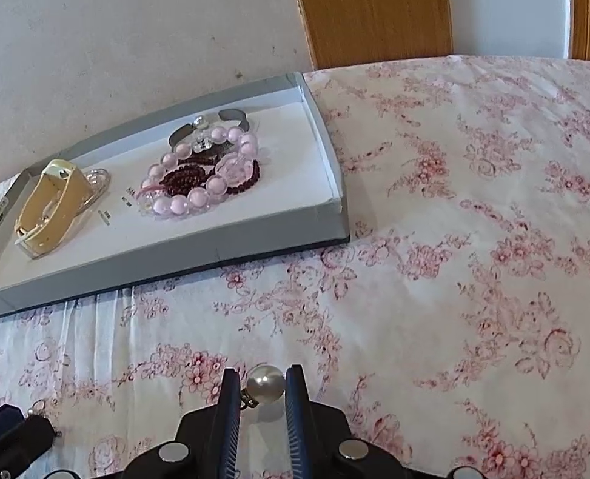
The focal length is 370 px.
Which object, the single large pearl @ (x=267, y=383) or the spot at (x=59, y=272), has more distance to the camera?
spot at (x=59, y=272)
Which object, the spot at (x=111, y=194) or the spot at (x=387, y=73), has more distance to the camera?
spot at (x=387, y=73)
Which object, the spot at (x=143, y=157) or the spot at (x=411, y=433), has more distance to the camera?
spot at (x=143, y=157)
Which object, the spot at (x=433, y=22) or the spot at (x=497, y=331), has more distance to the camera?
spot at (x=433, y=22)
